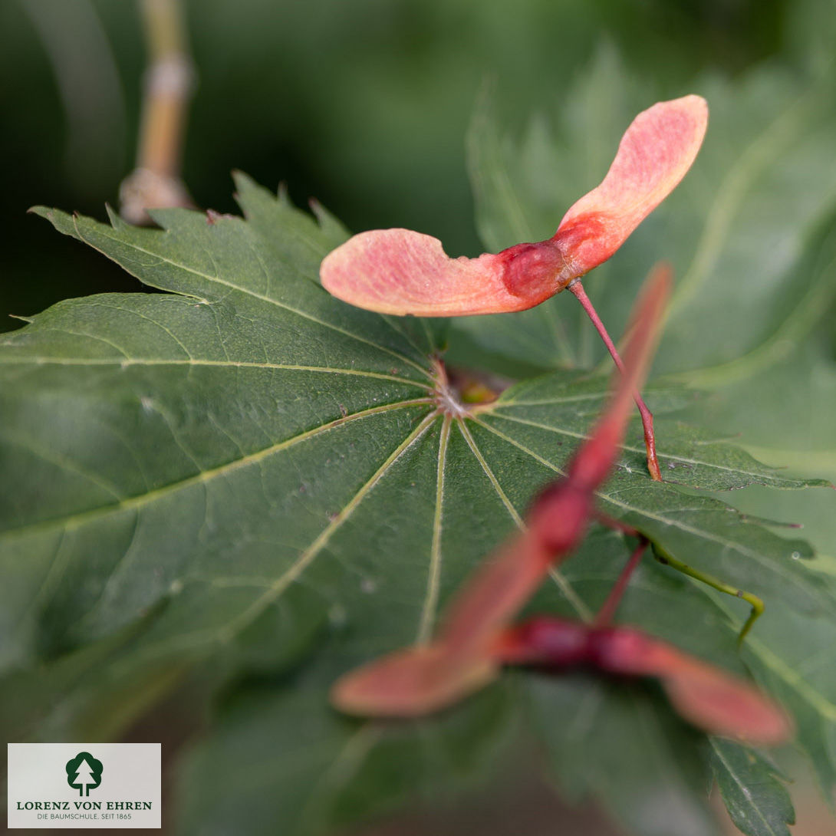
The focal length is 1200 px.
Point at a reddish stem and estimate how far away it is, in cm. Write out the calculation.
Pixel: (620, 366)
Edge pixels: (578, 279), (660, 480)
Span in the image = sqrt((660 - 578)**2 + (480 - 279)**2) = 217 px
Physical span ~ 2.2 cm
Depth = focal length * physical span / span in the image = 1200 * 2.2 / 217 = 12.2 cm
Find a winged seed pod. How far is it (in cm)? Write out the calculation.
Pixel: (508, 564)
Edge pixels: (398, 714), (669, 269)
Span in the image = sqrt((669 - 398)**2 + (714 - 269)**2) = 521 px
Physical span ~ 4.0 cm
Depth = focal length * physical span / span in the image = 1200 * 4.0 / 521 = 9.2 cm
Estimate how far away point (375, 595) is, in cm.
10.4
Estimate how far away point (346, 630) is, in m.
0.101
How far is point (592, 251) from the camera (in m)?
0.119
